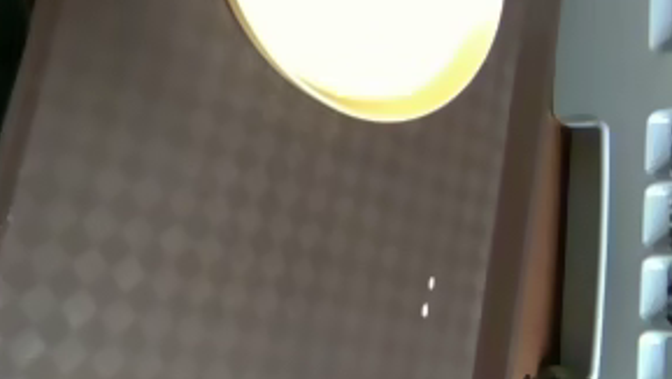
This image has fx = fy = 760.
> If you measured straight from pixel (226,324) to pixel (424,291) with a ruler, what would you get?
4.8 in
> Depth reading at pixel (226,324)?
13.3 in
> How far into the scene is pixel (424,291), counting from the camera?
16.3 in
